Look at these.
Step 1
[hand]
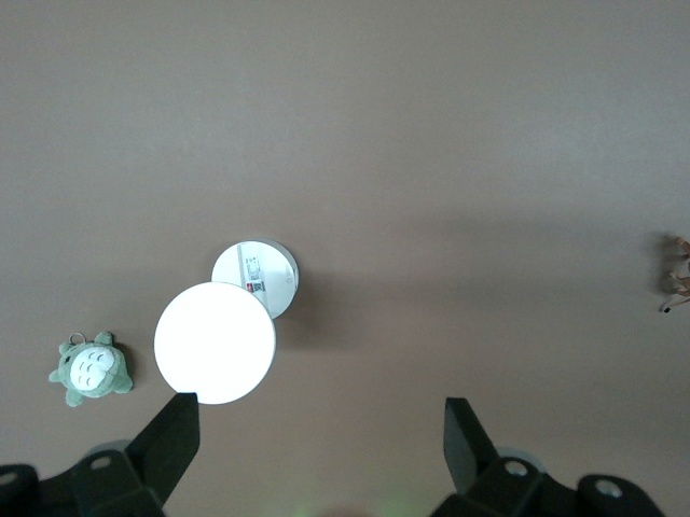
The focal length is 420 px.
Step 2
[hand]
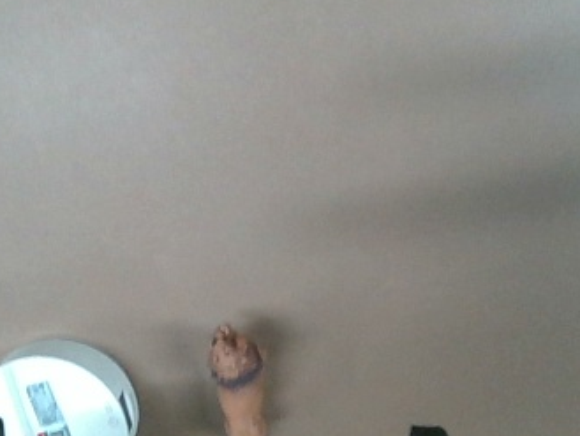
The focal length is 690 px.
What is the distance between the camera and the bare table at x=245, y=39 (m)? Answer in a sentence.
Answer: Seen from the camera, the bare table at x=245, y=39 lies at a depth of 0.455m.
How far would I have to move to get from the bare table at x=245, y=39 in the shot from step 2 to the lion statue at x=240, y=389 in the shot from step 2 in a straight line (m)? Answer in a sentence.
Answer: The direct distance between the bare table at x=245, y=39 in the shot from step 2 and the lion statue at x=240, y=389 in the shot from step 2 works out to 0.229m.
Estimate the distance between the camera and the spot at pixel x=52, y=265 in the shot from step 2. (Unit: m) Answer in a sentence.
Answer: The spot at pixel x=52, y=265 in the shot from step 2 lies at roughly 0.487m from the camera.
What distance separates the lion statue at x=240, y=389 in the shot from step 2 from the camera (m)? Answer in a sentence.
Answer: The lion statue at x=240, y=389 in the shot from step 2 has a depth from the camera of 0.436m.
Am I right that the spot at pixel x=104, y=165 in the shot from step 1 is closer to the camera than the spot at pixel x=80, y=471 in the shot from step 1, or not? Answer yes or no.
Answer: no
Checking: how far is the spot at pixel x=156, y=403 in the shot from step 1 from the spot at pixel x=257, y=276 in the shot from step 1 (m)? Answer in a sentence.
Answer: The distance separating the spot at pixel x=156, y=403 in the shot from step 1 and the spot at pixel x=257, y=276 in the shot from step 1 is roughly 0.284m.
